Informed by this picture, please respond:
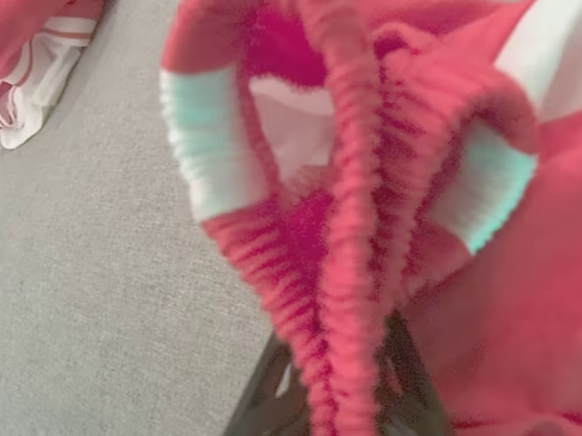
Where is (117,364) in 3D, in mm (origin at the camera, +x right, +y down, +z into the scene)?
(-75, 64, 256)

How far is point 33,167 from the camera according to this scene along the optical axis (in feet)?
1.33

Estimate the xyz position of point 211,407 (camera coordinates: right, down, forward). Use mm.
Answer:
(-28, 66, 202)

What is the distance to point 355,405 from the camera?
7.4cm

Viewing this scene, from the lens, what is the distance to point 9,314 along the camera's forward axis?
1.183ft

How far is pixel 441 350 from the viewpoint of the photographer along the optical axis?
12.0 centimetres

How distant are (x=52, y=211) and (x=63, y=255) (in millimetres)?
43

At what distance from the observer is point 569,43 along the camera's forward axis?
0.12 m

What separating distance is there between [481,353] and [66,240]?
266 mm

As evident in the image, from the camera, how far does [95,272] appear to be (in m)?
0.29

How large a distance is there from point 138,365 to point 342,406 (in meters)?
0.18

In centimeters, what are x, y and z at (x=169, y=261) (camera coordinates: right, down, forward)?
(-5.0, 1.8, 24.7)

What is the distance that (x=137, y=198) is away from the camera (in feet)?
0.93

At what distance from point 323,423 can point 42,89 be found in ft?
1.32

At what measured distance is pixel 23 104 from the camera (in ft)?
1.45

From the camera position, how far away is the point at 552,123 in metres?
0.12

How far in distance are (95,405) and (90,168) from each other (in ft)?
0.44
